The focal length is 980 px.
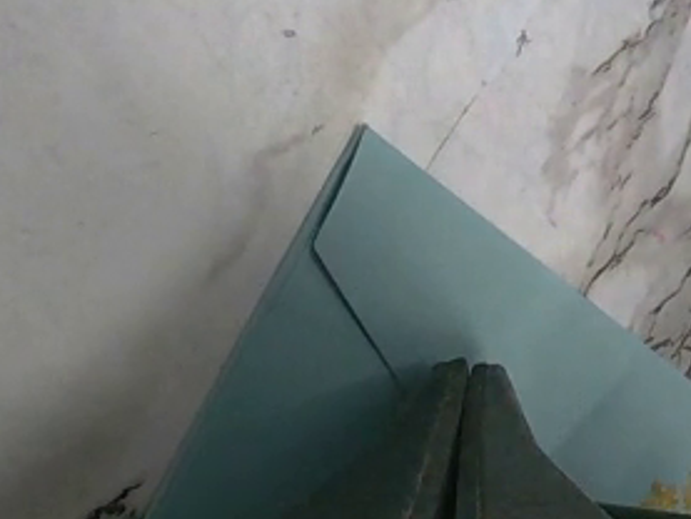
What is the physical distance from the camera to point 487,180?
0.15 metres

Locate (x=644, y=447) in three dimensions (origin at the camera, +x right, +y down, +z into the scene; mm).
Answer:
(59, 38, 188)

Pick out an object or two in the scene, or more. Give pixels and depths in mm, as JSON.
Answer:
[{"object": "flat teal paper envelope", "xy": [452, 308], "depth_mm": 151}]

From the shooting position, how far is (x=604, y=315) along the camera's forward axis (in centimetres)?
17.2

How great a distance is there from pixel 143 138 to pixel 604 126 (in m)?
0.08

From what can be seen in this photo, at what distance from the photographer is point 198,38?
0.392 ft

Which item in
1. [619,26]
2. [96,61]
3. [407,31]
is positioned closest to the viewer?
[96,61]

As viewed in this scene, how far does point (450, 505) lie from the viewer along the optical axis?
0.315 ft

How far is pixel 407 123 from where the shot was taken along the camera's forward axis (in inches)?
5.49

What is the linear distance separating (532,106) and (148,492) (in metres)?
0.08

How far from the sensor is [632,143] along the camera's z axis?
16.8 centimetres

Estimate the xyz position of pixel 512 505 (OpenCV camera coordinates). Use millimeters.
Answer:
(15, 22, 88)

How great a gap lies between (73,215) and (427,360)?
0.06 meters

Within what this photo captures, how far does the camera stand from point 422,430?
112 millimetres

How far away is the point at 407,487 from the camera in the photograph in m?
0.10

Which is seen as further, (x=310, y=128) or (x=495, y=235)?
(x=495, y=235)

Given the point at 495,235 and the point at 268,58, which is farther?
the point at 495,235
